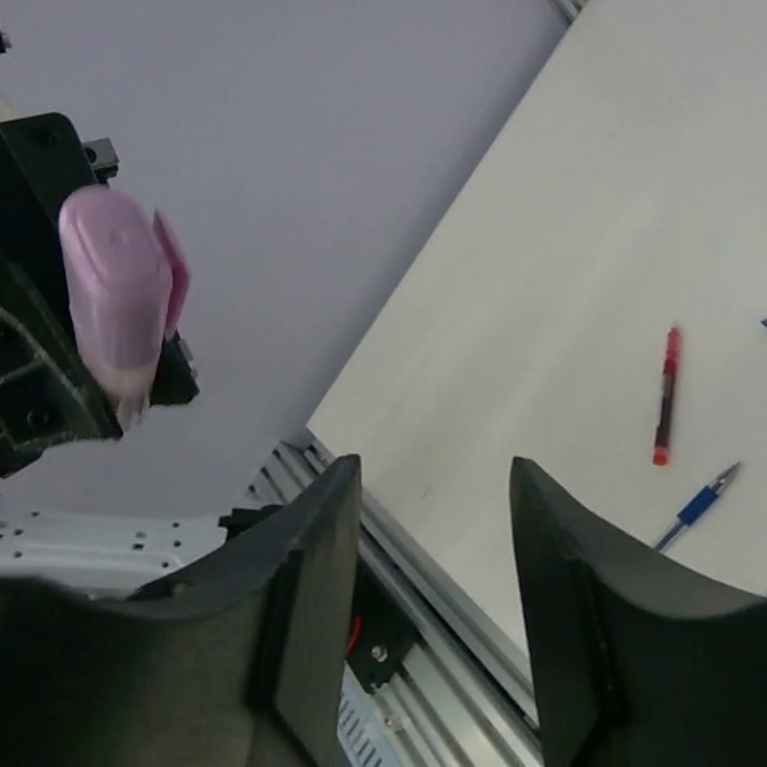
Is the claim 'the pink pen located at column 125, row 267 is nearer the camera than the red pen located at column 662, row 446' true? yes
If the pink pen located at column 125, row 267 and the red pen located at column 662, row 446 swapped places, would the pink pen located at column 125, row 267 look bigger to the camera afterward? no
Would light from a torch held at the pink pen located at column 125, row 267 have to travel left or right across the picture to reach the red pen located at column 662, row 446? right
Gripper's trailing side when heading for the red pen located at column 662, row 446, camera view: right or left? left
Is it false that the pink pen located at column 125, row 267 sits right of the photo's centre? yes
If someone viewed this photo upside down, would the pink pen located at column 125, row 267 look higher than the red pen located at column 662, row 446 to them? no
